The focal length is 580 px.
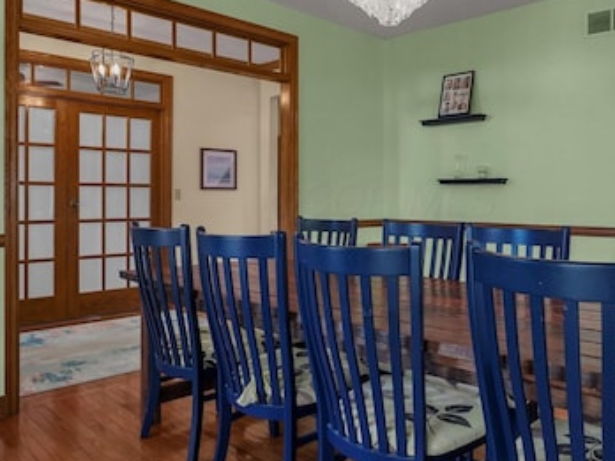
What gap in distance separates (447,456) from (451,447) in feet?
0.10

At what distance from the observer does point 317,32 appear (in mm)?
4550

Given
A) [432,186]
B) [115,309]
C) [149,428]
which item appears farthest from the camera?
[115,309]

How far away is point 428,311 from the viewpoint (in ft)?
6.08

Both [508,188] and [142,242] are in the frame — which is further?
[508,188]

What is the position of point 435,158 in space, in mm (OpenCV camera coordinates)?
(1089, -614, 4757)

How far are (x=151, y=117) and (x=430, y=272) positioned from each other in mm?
3862

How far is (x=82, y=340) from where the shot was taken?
4786 millimetres

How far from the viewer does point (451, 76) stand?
14.9ft

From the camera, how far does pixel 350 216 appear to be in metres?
4.85

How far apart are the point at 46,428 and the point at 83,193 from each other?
294 centimetres

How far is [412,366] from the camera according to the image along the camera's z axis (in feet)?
4.87

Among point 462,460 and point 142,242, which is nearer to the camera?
point 462,460

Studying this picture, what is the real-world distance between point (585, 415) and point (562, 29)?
345 centimetres

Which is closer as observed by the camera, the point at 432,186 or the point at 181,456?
the point at 181,456

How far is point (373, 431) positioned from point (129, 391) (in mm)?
2214

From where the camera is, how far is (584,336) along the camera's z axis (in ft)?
4.86

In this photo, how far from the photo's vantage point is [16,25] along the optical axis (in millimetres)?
3183

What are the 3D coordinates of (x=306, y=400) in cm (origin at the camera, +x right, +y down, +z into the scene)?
(1, 59, 207)

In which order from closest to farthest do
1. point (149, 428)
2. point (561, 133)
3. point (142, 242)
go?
point (142, 242) < point (149, 428) < point (561, 133)

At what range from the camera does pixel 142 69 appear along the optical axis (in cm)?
570

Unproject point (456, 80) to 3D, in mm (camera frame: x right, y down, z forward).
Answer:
(1215, -1219, 4512)

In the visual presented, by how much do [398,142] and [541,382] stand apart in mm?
4066
